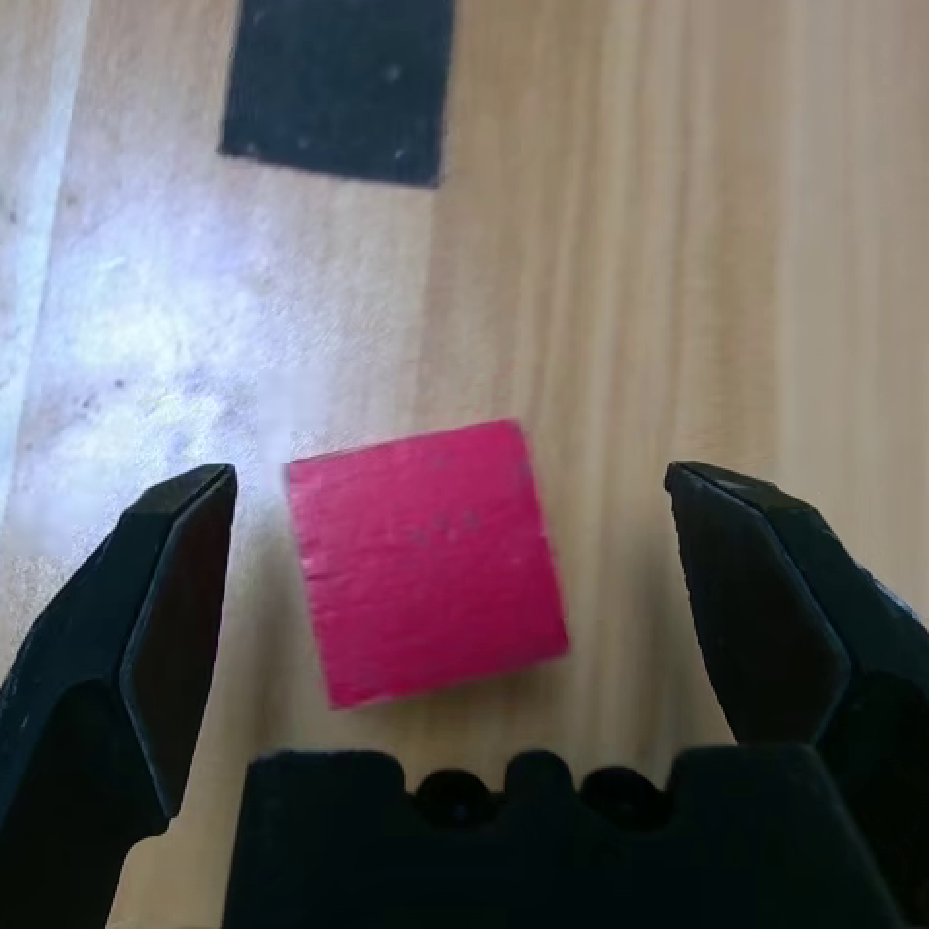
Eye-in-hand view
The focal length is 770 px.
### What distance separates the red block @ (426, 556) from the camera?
Approximately 116 mm

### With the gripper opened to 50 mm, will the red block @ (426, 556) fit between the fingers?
Yes

